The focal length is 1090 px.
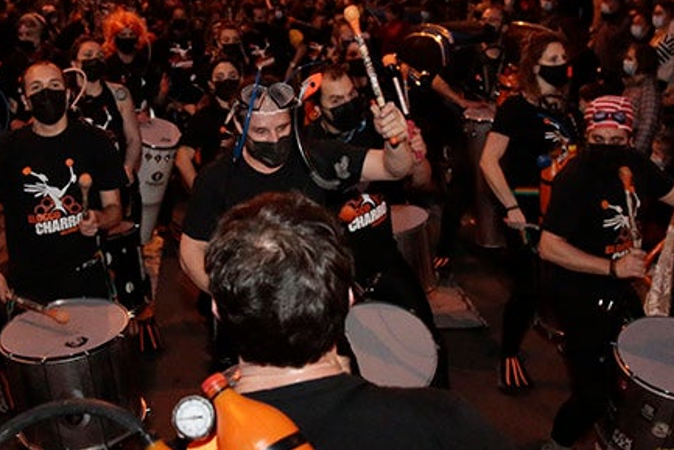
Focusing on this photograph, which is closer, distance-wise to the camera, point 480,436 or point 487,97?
point 480,436

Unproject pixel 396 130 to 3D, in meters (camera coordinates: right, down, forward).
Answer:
(0.22, -0.36, 4.13)

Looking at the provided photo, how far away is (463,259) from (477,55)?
2.19 metres

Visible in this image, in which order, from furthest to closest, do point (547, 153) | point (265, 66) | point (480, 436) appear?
point (265, 66) > point (547, 153) > point (480, 436)

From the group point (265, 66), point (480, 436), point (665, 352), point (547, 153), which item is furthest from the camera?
point (265, 66)

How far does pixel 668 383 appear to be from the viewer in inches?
192

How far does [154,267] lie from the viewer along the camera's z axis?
9602mm

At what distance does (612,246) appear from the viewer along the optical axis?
524 cm

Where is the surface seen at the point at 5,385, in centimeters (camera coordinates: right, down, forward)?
(-168, 81, 541)

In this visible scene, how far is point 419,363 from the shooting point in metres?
4.71

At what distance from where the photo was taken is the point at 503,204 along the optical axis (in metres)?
6.56

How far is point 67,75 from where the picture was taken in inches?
300

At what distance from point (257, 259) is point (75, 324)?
3.24 metres

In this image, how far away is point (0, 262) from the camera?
923 centimetres

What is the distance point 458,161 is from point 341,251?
783cm

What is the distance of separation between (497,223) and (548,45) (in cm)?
291

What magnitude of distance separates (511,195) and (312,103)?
1.82 meters

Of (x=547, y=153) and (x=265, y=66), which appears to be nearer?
(x=547, y=153)

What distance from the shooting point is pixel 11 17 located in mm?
14652

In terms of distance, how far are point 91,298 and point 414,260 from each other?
2180mm

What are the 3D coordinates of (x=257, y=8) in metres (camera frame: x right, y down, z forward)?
(-1.57, -4.26, 21.27)

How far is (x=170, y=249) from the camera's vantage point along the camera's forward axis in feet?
34.2
